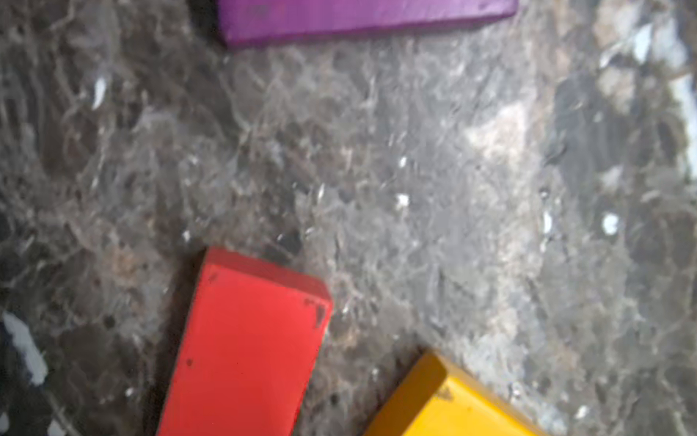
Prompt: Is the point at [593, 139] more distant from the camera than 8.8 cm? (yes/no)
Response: Yes

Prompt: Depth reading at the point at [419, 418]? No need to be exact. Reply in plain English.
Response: Maybe 11 cm.

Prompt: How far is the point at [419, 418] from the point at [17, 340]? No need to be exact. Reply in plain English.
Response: roughly 10 cm

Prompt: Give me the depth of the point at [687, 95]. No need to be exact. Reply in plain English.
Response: I'd estimate 13 cm.

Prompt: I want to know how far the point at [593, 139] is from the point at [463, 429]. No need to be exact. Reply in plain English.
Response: About 7 cm, straight-line.

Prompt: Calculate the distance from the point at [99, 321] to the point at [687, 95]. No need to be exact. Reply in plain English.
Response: They're about 15 cm apart.

